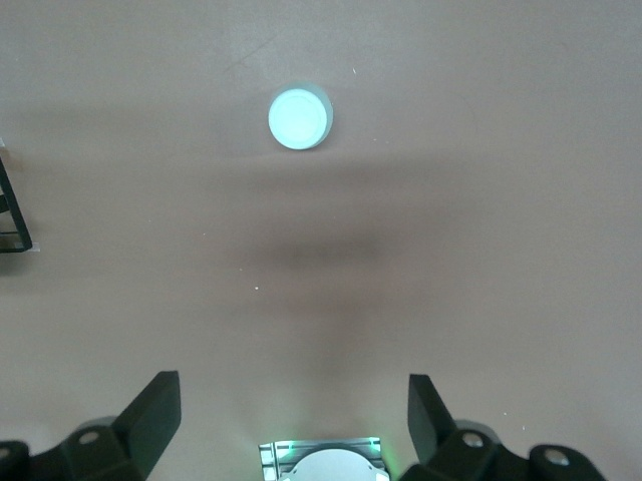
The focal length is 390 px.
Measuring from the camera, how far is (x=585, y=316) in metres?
0.556

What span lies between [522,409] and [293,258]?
450 mm

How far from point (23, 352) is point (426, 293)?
586mm

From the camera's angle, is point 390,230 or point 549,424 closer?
point 390,230

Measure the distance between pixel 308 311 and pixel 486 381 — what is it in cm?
30.2

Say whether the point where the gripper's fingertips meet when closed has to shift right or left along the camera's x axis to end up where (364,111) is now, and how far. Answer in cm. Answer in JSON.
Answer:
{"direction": "right", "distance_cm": 5.8}

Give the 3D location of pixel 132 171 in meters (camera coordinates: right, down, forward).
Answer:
(-0.232, -0.085, 0.469)

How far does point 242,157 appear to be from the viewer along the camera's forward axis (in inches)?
18.34

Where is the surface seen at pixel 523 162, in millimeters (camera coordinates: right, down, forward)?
(245, -97, 474)

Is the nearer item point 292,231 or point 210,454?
point 292,231

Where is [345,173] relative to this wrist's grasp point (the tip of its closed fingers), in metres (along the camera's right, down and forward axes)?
(0.038, -0.143, 0.311)

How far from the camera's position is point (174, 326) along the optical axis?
549 millimetres

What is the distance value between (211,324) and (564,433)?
60.3 cm

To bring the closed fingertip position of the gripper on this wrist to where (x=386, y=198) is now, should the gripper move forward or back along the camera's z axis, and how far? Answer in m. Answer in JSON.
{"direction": "forward", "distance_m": 0.323}

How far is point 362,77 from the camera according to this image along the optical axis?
1.431ft

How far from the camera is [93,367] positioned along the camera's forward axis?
572 mm

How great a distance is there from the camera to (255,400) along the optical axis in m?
0.601

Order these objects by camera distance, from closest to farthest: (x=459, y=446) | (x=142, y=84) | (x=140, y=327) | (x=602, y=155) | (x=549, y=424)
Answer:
1. (x=459, y=446)
2. (x=142, y=84)
3. (x=602, y=155)
4. (x=140, y=327)
5. (x=549, y=424)

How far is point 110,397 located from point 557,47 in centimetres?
76.3

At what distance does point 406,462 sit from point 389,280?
35.4 centimetres

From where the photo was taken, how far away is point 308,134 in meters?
0.379

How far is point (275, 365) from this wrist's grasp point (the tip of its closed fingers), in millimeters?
436

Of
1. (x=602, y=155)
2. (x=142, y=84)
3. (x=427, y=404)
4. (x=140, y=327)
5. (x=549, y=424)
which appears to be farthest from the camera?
(x=549, y=424)

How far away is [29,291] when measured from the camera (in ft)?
1.719

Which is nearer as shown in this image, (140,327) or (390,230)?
(390,230)

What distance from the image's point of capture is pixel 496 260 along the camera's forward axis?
1.709 feet

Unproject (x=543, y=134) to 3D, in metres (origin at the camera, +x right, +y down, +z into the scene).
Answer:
(0.264, -0.129, 0.462)
